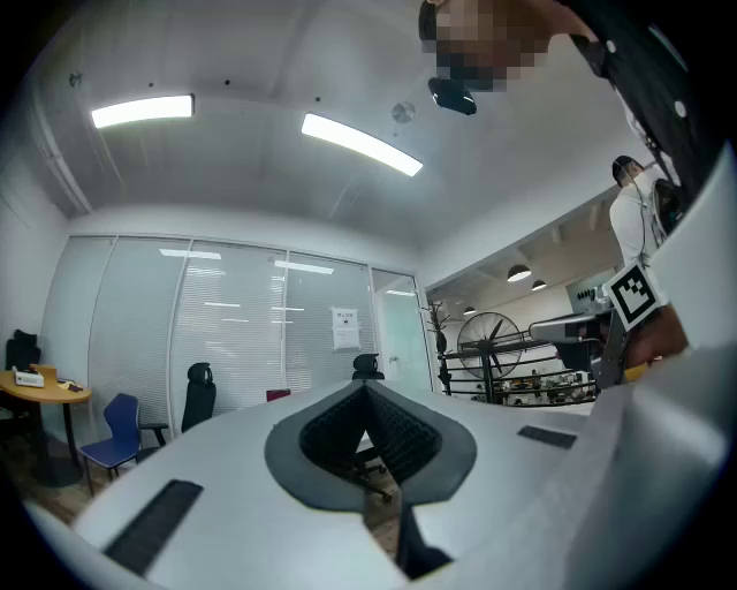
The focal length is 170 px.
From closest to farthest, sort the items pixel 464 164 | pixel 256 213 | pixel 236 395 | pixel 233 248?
pixel 236 395 → pixel 233 248 → pixel 256 213 → pixel 464 164

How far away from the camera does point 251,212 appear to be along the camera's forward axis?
176.4cm

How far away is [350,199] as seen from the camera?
8.076 feet

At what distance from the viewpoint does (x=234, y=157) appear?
63.54 inches

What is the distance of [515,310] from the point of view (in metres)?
3.585

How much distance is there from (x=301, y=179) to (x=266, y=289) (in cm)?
177.8

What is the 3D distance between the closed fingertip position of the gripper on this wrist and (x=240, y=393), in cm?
176.5

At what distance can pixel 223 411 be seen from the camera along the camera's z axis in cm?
108.6

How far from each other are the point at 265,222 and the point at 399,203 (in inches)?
85.42

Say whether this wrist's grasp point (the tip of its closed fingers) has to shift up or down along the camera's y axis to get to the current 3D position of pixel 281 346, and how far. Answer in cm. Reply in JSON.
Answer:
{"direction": "down", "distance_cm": 42.5}

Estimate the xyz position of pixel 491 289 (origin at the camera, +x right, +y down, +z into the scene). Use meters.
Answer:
(2.963, -0.155, 3.586)

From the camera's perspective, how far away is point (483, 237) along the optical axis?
2080 millimetres

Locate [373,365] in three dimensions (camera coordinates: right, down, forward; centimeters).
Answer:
(6.4, 56.0, 133.9)

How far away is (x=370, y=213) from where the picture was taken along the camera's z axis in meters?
2.772

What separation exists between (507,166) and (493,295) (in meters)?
2.965

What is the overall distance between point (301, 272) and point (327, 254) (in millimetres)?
421

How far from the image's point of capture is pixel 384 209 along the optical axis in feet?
9.505

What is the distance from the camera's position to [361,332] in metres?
2.010

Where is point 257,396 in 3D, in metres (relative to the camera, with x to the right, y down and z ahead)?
(-0.970, 0.903, 1.282)

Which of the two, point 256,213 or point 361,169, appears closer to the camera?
point 256,213

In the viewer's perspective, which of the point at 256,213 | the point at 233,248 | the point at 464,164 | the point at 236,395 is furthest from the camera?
the point at 464,164

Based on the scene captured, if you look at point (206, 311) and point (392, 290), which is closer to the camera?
point (206, 311)

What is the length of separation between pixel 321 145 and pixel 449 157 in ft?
5.964

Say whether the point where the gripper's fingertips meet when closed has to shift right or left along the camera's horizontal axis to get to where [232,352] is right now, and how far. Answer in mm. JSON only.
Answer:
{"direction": "left", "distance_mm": 1207}

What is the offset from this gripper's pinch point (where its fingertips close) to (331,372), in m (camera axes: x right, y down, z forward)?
(-0.364, 0.735, 1.576)

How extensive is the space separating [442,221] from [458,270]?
96.4 cm

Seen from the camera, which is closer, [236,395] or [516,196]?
[236,395]
